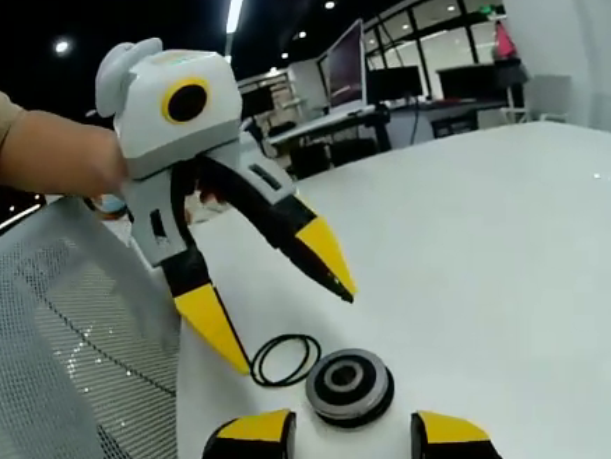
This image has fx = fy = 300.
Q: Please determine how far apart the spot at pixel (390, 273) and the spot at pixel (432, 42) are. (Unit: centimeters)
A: 385.5 centimeters
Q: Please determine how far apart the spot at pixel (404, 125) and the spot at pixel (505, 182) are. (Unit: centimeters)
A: 171.7 centimeters
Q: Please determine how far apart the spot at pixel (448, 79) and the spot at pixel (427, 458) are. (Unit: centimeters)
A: 327.4 centimeters
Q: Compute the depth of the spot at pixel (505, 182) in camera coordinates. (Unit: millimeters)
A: 340 millimeters
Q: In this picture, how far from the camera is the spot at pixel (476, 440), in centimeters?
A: 5.9 centimeters
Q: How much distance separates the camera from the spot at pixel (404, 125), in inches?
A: 73.9 inches
